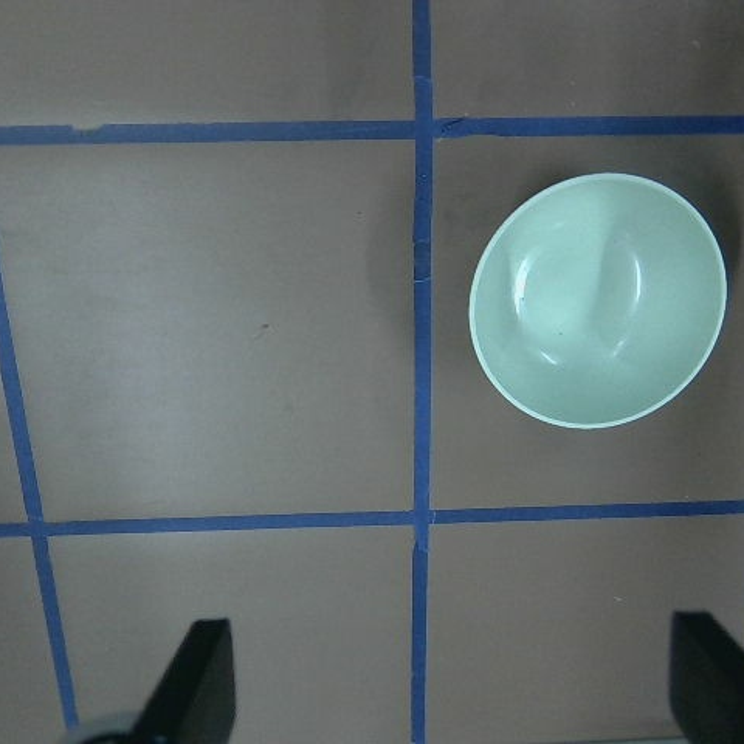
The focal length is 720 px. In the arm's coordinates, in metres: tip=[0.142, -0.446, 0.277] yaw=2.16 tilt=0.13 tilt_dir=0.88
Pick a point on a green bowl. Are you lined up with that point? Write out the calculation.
Green bowl: at (600, 299)
Where the gripper would land: (395, 358)
Error right in the image ≈ 0.122 m
Error up in the image ≈ 0.033 m
Image right, in the arm's axes = (cos(yaw), sin(yaw)) = (cos(2.16), sin(2.16)) = (-0.556, 0.831)
Image up, in the arm's axes = (-sin(yaw), cos(yaw)) = (-0.831, -0.556)
Move = error right × image right + error up × image up = 0.122 × (-0.556, 0.831) + 0.033 × (-0.831, -0.556) = (-0.095, 0.083) m
New position = tip + move = (0.142, -0.446) + (-0.095, 0.083) = (0.047, -0.363) m
Length of the move = √((-0.095)² + 0.083²) = 0.126 m
Lined up (within 0.02 m)? 0.126 ≥ 0.02, so no
